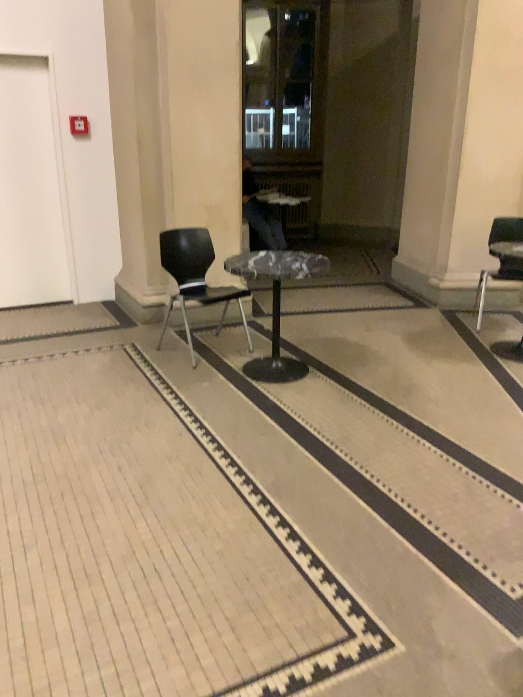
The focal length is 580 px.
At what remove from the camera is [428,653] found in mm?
1680

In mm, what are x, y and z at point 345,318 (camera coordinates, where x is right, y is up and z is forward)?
(688, 179, 4656)

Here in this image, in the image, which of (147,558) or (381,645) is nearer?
(381,645)

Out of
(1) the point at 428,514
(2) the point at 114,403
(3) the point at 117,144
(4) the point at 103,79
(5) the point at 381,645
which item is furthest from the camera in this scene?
(4) the point at 103,79

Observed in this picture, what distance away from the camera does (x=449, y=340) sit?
13.9ft

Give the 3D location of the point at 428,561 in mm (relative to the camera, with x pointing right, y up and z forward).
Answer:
(590, -777, 2043)

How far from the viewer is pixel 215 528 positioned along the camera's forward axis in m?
2.21

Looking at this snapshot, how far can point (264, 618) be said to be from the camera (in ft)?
5.91

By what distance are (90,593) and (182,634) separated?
0.36 metres

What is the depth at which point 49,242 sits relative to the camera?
4.96m

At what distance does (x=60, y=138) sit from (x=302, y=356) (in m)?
2.76

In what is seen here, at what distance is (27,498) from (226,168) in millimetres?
2916

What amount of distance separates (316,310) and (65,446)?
8.40ft

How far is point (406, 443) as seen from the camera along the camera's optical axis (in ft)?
9.32

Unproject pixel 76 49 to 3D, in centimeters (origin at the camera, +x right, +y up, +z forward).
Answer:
(-147, 232, 461)

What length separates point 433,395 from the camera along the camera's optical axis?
11.1ft

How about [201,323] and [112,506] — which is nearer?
[112,506]

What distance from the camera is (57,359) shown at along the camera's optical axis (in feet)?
12.6

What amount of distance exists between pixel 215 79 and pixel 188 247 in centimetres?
126

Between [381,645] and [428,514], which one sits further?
[428,514]

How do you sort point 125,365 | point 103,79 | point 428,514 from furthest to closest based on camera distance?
point 103,79
point 125,365
point 428,514

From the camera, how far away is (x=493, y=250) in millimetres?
4496

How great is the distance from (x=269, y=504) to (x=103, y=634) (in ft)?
2.71
